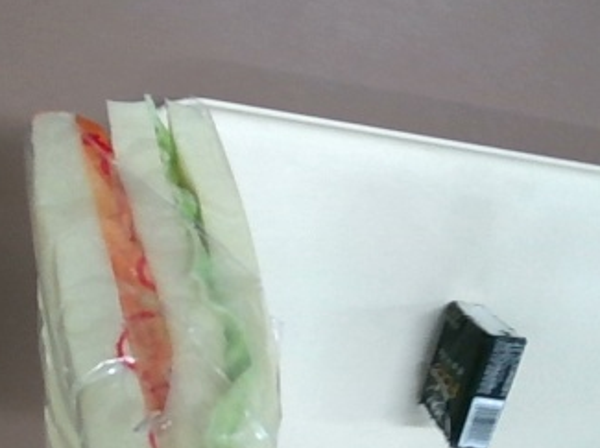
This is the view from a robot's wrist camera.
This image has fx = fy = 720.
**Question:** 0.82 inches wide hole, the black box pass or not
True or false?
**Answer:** false

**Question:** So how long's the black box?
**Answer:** About 3.1 inches.

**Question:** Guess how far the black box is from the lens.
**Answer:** The camera is 15.7 inches from the black box.

